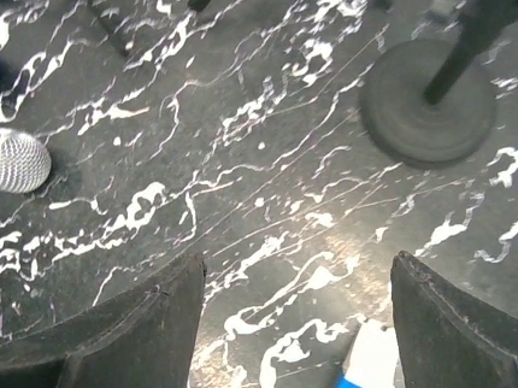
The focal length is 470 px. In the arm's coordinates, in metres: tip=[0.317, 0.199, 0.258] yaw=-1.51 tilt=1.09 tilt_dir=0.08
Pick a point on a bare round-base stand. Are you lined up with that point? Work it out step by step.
Bare round-base stand: at (431, 115)
Spot straight below the gripper: (305, 292)
Gap right in the picture ≈ 0.105 m
Gap up in the picture ≈ 0.143 m
Picture right, in the arm's axes = (cos(yaw), sin(yaw)) = (cos(-1.51), sin(-1.51)) = (0.061, -0.998)
Picture up, in the arm's axes = (-sin(yaw), cos(yaw)) = (0.998, 0.061)
Move = gap right × picture right + gap up × picture up = 0.105 × (0.061, -0.998) + 0.143 × (0.998, 0.061) = (0.149, -0.096) m
New position = tip + move = (0.317, 0.199) + (0.149, -0.096) = (0.466, 0.103) m
Distance to move = √(0.149² + (-0.096)²) = 0.177 m
Lined up (within 0.02 m)? 0.177 ≥ 0.02, so no
